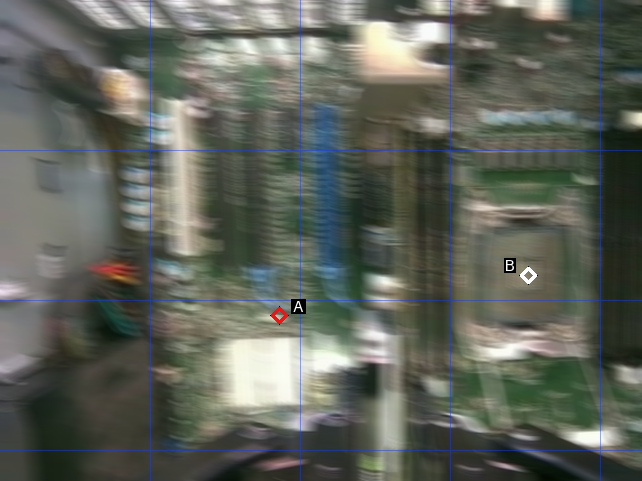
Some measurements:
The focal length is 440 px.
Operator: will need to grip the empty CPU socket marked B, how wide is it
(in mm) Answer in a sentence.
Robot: The estimated width of the empty CPU socket marked B is 76 mm.
